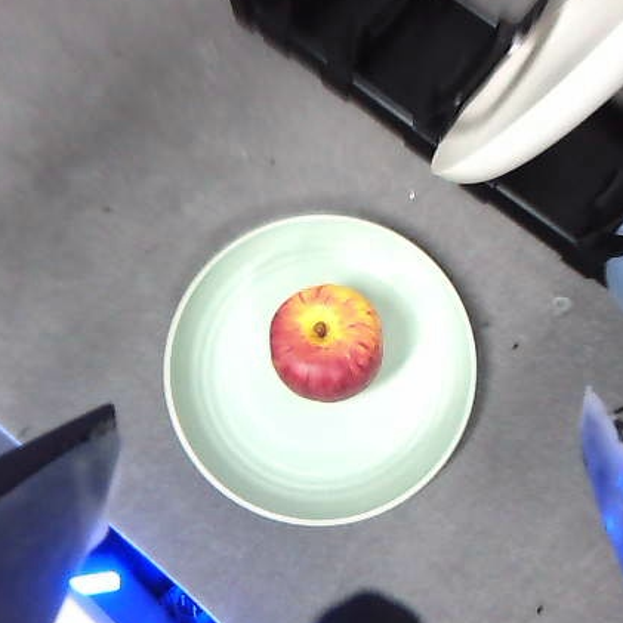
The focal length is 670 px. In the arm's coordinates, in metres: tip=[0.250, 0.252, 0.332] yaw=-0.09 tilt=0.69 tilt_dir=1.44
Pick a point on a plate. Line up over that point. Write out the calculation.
Plate: pixel (302, 460)
Spot straight below the gripper: (335, 484)
Error right in the image ≈ -0.021 m
Error up in the image ≈ 0.014 m
Image right, in the arm's axes = (cos(yaw), sin(yaw)) = (cos(-0.09), sin(-0.09)) = (0.996, -0.090)
Image up, in the arm's axes = (-sin(yaw), cos(yaw)) = (0.090, 0.996)
Move = error right × image right + error up × image up = -0.021 × (0.996, -0.090) + 0.014 × (0.090, 0.996) = (-0.020, 0.016) m
Goal = tip + move = (0.250, 0.252) + (-0.020, 0.016) = (0.230, 0.268) m
Distance to move = √((-0.020)² + 0.016²) = 0.026 m
Lined up before the move (within 0.02 m)? 0.026 ≥ 0.02, so no
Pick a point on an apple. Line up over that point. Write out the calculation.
Apple: pixel (324, 327)
Spot straight below the gripper: (335, 484)
Error right in the image ≈ -0.010 m
Error up in the image ≈ 0.084 m
Image right, in the arm's axes = (cos(yaw), sin(yaw)) = (cos(-0.09), sin(-0.09)) = (0.996, -0.090)
Image up, in the arm's axes = (-sin(yaw), cos(yaw)) = (0.090, 0.996)
Move = error right × image right + error up × image up = -0.010 × (0.996, -0.090) + 0.084 × (0.090, 0.996) = (-0.002, 0.085) m
Goal = tip + move = (0.250, 0.252) + (-0.002, 0.085) = (0.248, 0.337) m
Distance to move = √((-0.002)² + 0.085²) = 0.085 m
Lined up before the move (within 0.02 m)? 0.085 ≥ 0.02, so no
